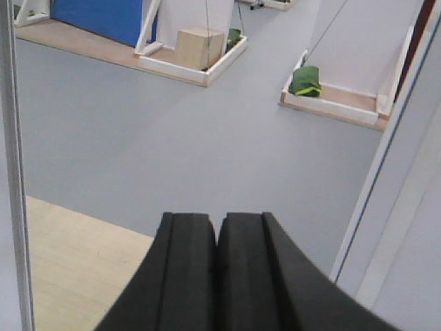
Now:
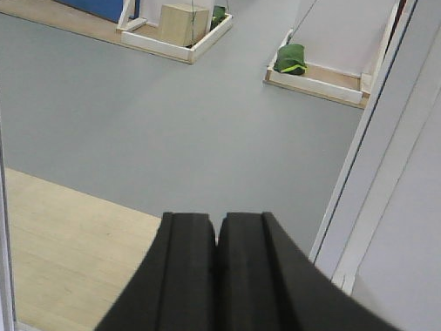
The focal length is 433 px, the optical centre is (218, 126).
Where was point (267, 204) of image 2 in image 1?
hidden
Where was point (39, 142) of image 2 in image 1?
[59, 169]
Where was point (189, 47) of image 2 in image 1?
[204, 70]
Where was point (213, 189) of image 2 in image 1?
hidden
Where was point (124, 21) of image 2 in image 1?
[141, 45]
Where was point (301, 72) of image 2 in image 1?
[316, 94]
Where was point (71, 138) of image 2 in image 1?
[90, 165]
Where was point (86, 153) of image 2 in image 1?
[104, 180]
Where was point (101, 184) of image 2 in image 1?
[118, 211]
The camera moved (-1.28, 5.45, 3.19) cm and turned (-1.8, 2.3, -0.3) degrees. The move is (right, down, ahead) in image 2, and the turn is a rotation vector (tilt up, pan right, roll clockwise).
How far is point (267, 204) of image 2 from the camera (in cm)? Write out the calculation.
In image 1: hidden, so can't triangulate
Depth by eye ~ 174.4 cm
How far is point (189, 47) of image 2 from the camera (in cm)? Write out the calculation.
In image 1: (204, 70)
Lens distortion: small
With the camera's turn undone = (204, 70) rotated by (1.8, -2.3, 0.3) degrees = (187, 56)
Disparity in y = 56 - 47 = 9 px, too small to triangulate
Depth by eye ~ 304.1 cm
